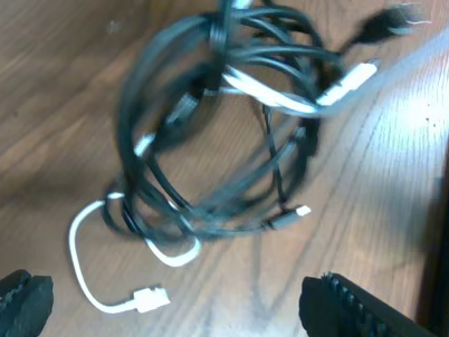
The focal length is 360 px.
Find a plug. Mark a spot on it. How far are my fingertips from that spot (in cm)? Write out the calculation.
Where the fingertips would meet: pixel (176, 295), depth ≈ 9.5 cm
Plug: pixel (151, 299), depth ≈ 29.0 cm
Forward = object depth - fingertip depth = 29.0 - 9.5 = 19.5 cm
Right of the fingertips ≈ -2.2 cm
Down from the fingertips ≈ 7.2 cm
Straight-line distance = √(forward² + right² + down²) = √(19.5² + (-2.2)² + 7.2²) = 20.9 cm
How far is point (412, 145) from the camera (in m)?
0.453
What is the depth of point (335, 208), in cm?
38.0
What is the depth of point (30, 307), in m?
0.082
